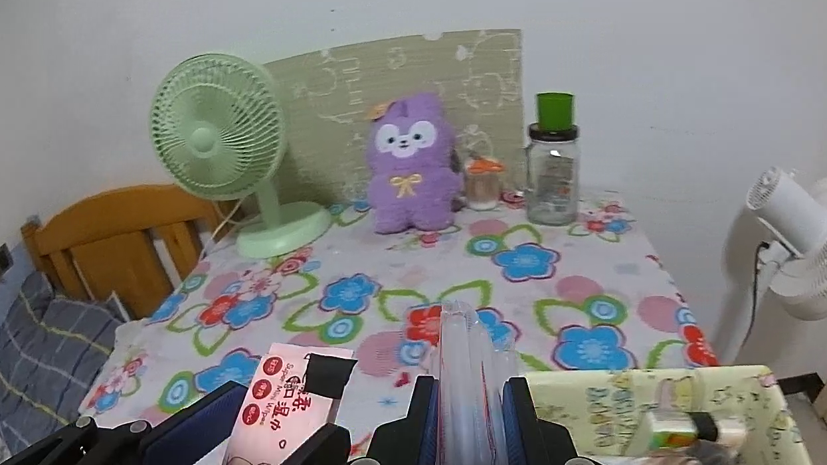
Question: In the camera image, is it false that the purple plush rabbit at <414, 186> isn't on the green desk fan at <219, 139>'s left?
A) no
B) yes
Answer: A) no

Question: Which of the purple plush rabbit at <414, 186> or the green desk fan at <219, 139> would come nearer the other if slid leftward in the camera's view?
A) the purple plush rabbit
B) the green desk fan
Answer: A) the purple plush rabbit

